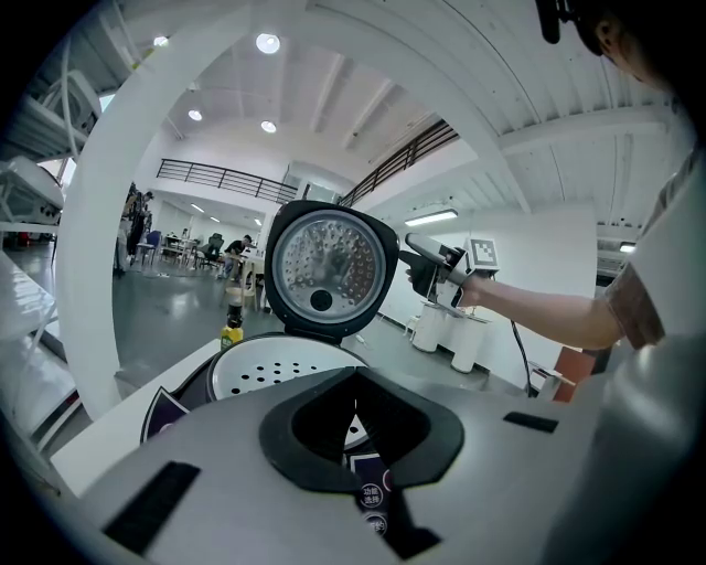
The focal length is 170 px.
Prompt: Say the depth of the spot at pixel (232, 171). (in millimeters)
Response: Approx. 4531 millimeters.

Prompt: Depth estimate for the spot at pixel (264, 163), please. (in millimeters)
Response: Approx. 5083 millimeters.

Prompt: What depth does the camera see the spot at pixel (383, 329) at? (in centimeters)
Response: Approx. 320.3 centimeters.

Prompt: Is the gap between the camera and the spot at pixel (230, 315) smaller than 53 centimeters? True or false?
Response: True.

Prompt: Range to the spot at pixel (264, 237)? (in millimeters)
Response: Approx. 5472 millimeters.

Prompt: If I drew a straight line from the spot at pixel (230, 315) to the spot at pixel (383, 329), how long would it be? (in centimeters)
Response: Approx. 309.1 centimeters.

